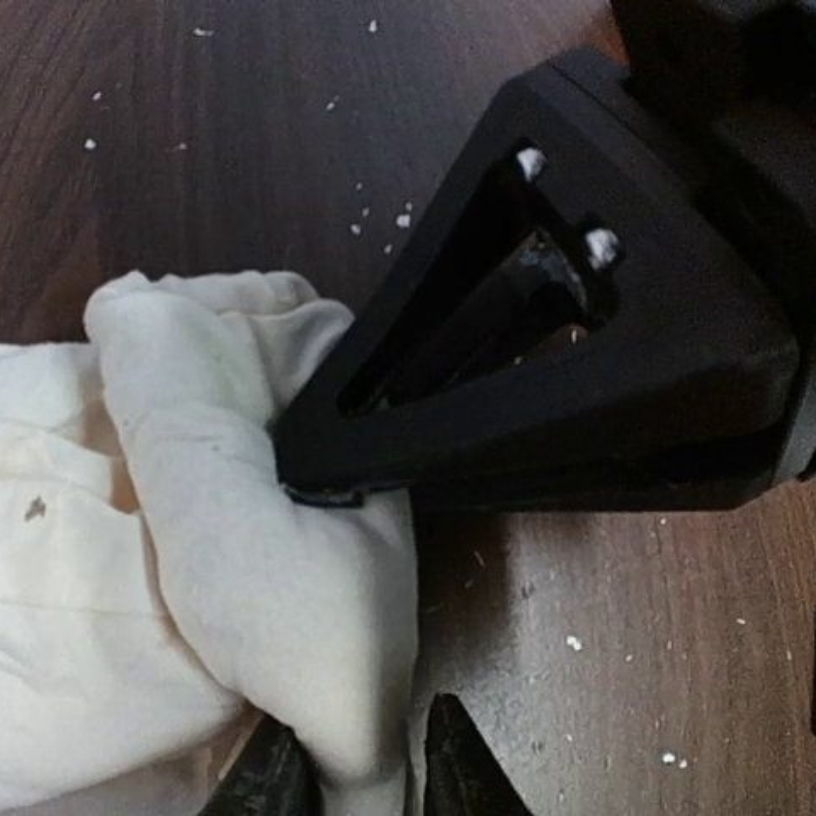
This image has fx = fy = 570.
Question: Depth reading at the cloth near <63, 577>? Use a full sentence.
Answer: In this image, the depth of the cloth near <63, 577> is roughly 8.5 centimeters.

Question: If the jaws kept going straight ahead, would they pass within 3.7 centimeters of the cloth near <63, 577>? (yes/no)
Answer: no

